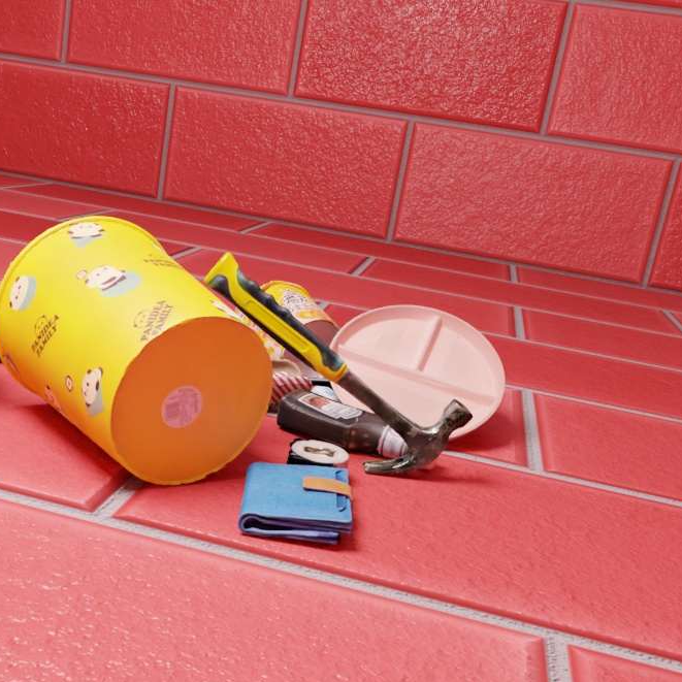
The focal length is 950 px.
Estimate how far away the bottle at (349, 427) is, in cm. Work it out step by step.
Edge pixels: (277, 408), (406, 445)
Physical size ≈ 16.0 cm
Apparent size = sqrt((406 - 277)^2 + (445 - 408)^2) = 134 px
Depth = focal length * physical size / apparent size = 950 * 16.0 / 134 = 113.4 cm
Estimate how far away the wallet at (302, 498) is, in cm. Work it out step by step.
Edge pixels: (241, 502), (352, 502)
Physical size ≈ 10.6 cm
Apparent size = 352 - 241 = 111 px
Depth = focal length * physical size / apparent size = 950 * 10.6 / 111 = 90.7 cm
